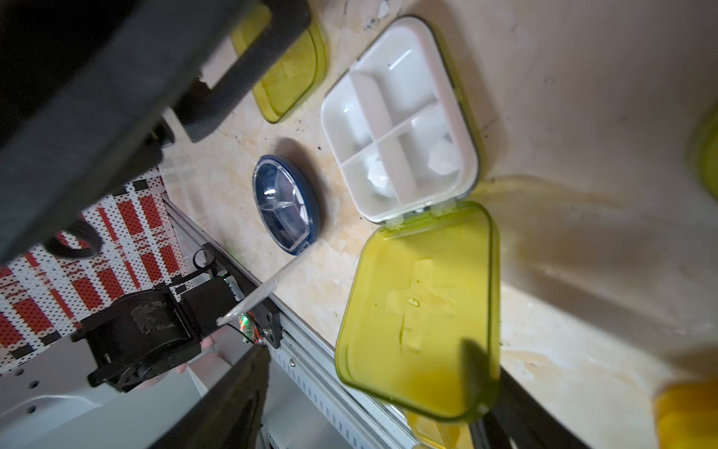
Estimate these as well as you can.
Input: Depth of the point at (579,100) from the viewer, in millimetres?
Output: 80
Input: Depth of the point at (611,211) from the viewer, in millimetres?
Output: 83
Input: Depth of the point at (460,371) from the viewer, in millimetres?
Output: 80
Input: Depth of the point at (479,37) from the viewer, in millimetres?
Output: 91
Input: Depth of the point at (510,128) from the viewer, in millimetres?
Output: 94
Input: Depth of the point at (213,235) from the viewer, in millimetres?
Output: 379
